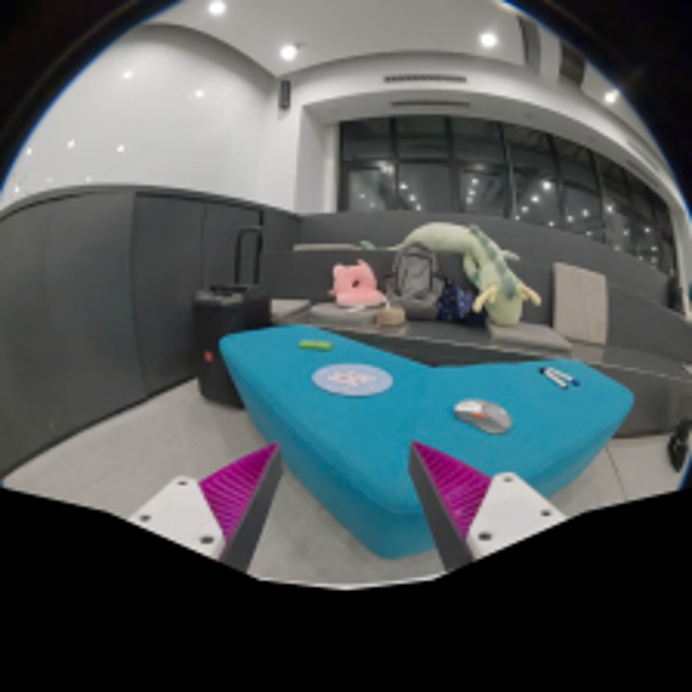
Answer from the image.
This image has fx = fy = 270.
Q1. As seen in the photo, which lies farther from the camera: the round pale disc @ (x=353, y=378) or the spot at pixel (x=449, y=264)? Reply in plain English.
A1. The spot at pixel (x=449, y=264).

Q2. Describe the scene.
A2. A blue upholstered ottoman stands in a room with grey tiered seating, and a computer mouse, a round patterned disc, a green item and some pens or markers lie on it. Behind it, plush toys, a grey backpack and cushions sit on the seating, with a black wheeled case to the left. Dark windows and bright ceiling lights are visible above.

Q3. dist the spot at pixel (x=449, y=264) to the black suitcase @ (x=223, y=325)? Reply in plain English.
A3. The distance is about 4.3 ft.

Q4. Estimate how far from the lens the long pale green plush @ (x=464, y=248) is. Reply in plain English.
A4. I'd say 4.7 ft.

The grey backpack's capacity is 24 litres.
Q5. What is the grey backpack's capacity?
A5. 24 litres

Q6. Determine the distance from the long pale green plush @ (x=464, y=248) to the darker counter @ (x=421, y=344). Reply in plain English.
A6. It's about 2.4 ft.

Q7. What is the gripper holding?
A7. The gripper is open and isn't holding anything.

